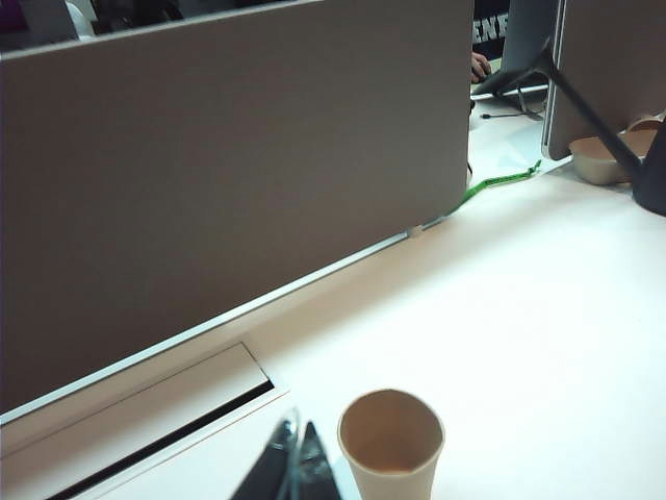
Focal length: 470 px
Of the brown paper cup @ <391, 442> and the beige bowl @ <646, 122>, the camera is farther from the beige bowl.
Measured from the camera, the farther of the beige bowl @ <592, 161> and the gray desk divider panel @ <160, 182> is the beige bowl.
